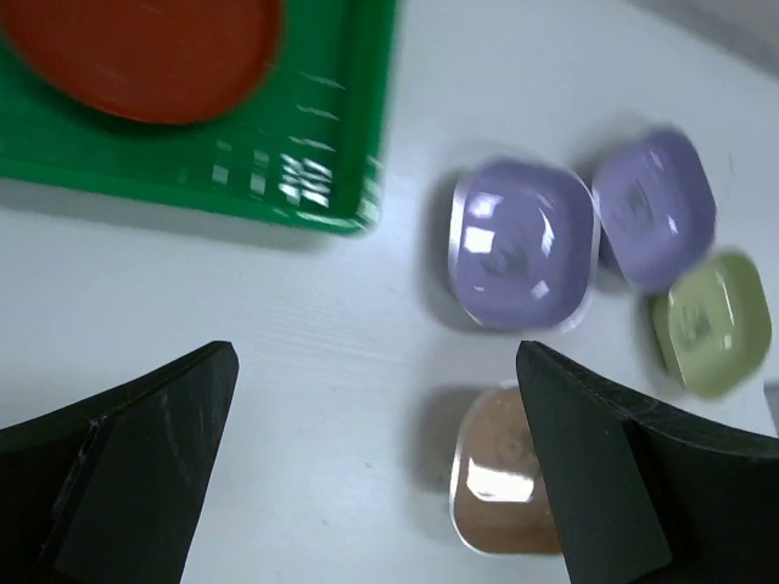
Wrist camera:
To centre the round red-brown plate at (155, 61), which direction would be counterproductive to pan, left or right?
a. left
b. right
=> b
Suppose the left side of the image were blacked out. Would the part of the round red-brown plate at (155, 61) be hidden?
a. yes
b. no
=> a
